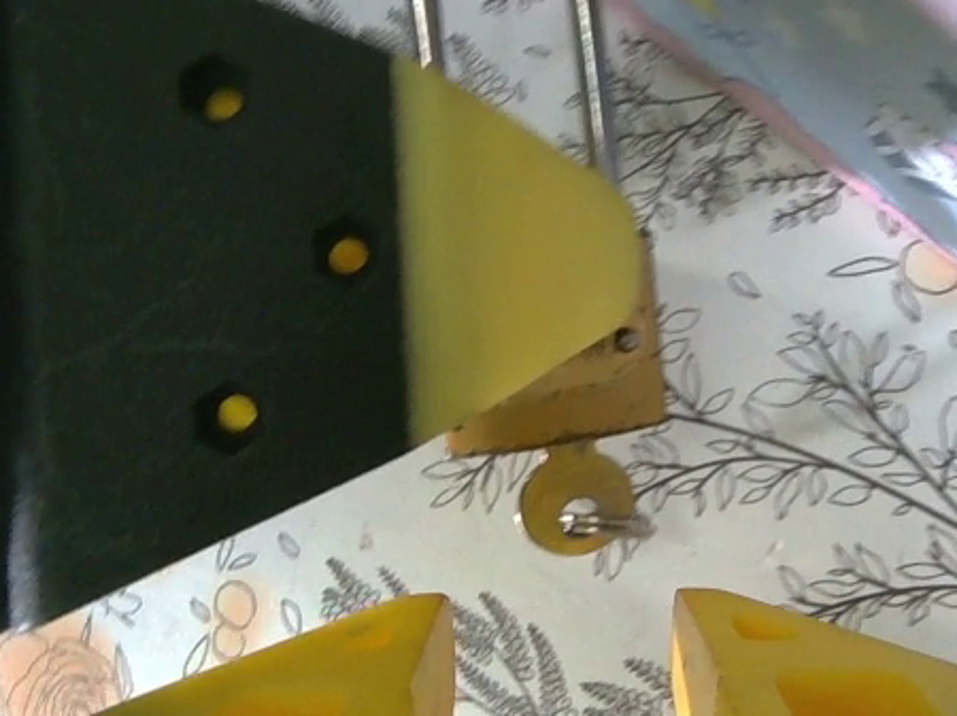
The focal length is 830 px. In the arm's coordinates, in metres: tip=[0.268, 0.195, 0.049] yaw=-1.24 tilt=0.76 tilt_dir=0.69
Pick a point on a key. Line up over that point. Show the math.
Key: at (581, 504)
Spot straight below the gripper: (635, 606)
Gap right in the image ~ -0.007 m
Gap up in the image ~ 0.015 m
Image right, in the arm's axes = (cos(yaw), sin(yaw)) = (cos(-1.24), sin(-1.24)) = (0.325, -0.946)
Image up, in the arm's axes = (-sin(yaw), cos(yaw)) = (0.946, 0.325)
Move = gap right * image right + gap up * image up = -0.007 * (0.325, -0.946) + 0.015 * (0.946, 0.325) = (0.012, 0.011) m
Goal = tip + move = (0.268, 0.195) + (0.012, 0.011) = (0.280, 0.206) m
Distance to move = sqrt(0.012**2 + 0.011**2) = 0.016 m
Already lined up (within 0.02 m)? 0.016 < 0.02, so yes
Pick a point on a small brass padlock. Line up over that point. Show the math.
Small brass padlock: at (581, 385)
Spot straight below the gripper: (635, 606)
Gap right in the image ~ 0.001 m
Gap up in the image ~ 0.028 m
Image right, in the arm's axes = (cos(yaw), sin(yaw)) = (cos(-1.24), sin(-1.24)) = (0.325, -0.946)
Image up, in the arm's axes = (-sin(yaw), cos(yaw)) = (0.946, 0.325)
Move = gap right * image right + gap up * image up = 0.001 * (0.325, -0.946) + 0.028 * (0.946, 0.325) = (0.027, 0.008) m
Goal = tip + move = (0.268, 0.195) + (0.027, 0.008) = (0.295, 0.203) m
Distance to move = sqrt(0.027**2 + 0.008**2) = 0.028 m
Already lined up (within 0.02 m)? 0.028 >= 0.02, so no
